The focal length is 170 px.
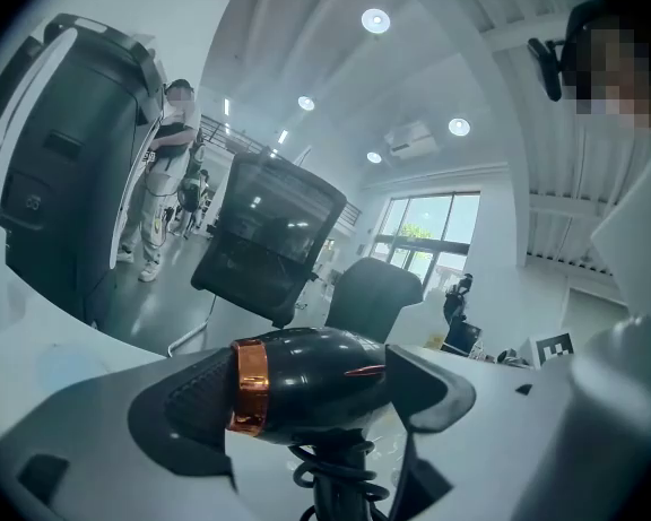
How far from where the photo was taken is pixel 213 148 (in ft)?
13.890

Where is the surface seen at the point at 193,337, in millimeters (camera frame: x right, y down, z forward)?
(-764, 448, 780)

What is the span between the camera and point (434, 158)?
14.621ft

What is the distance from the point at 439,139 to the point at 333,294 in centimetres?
562.1

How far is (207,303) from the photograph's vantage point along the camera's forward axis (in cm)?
123.8

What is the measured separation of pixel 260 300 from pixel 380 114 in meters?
6.083

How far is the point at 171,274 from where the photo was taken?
136.5 cm

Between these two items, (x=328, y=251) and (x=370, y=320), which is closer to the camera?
(x=370, y=320)

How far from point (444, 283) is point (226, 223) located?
15.771ft

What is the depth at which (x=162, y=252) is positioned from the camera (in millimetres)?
1755

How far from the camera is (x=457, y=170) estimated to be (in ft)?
12.818

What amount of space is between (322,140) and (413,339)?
286.40 inches

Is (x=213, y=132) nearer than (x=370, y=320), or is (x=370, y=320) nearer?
(x=370, y=320)

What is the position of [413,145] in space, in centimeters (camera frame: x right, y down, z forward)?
(270.9, -354.1, 435.5)

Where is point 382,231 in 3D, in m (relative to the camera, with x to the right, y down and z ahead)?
(2.245, -1.160, 6.481)

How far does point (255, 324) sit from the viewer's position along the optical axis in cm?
132.8

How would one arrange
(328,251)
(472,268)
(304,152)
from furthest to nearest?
(328,251)
(304,152)
(472,268)

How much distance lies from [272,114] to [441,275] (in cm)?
750.2

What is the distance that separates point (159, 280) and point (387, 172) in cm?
741.5

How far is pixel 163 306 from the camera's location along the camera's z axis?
0.854 metres

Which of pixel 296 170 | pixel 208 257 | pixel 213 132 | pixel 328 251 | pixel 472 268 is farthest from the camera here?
pixel 328 251

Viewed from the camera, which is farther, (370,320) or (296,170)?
(370,320)

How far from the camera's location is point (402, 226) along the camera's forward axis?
18.869ft
